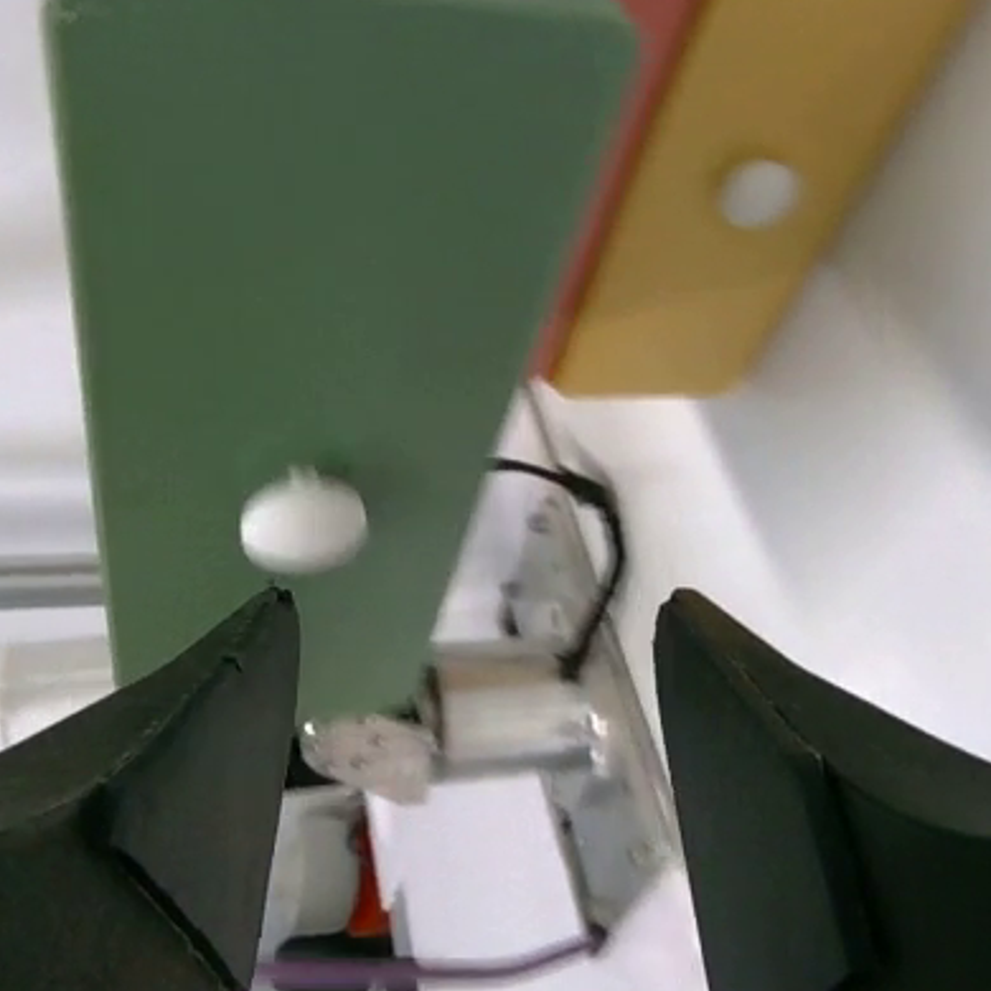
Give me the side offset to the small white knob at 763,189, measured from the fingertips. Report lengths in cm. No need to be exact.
Roughly 8cm right.

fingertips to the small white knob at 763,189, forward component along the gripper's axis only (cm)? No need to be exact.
Roughly 16cm.

